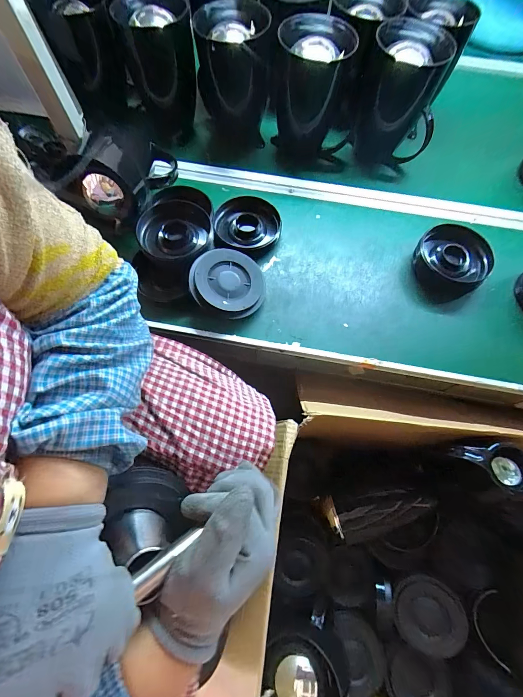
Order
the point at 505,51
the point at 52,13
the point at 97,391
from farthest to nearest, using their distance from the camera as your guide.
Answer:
the point at 505,51 → the point at 52,13 → the point at 97,391

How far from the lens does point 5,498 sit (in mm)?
160

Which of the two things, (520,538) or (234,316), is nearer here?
(234,316)

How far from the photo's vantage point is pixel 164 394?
350 mm

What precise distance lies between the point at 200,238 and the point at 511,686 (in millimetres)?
923

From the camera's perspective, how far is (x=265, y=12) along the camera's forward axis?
0.52 metres

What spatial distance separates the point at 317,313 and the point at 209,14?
0.57 metres

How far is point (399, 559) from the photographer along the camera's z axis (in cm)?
62.3

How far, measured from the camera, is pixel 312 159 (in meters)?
0.67

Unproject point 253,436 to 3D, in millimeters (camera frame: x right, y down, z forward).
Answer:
(-9, 103, 355)

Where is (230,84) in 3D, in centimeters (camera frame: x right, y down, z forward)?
(-6.0, -51.0, 58.9)

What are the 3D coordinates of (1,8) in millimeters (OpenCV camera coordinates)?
(-346, -453, 407)

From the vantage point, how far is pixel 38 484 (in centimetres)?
19.2

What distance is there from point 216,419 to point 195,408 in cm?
2.7

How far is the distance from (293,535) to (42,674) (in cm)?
53.7

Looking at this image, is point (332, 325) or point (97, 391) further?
point (332, 325)

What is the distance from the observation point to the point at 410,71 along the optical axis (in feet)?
1.76

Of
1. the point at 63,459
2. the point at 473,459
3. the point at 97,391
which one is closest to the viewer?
the point at 63,459

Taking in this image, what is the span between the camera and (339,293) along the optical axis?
532 mm

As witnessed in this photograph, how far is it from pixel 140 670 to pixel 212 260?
0.46 meters

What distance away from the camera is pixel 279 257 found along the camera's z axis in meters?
0.56

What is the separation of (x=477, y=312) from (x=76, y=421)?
63.1 centimetres

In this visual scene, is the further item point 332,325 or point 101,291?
point 332,325
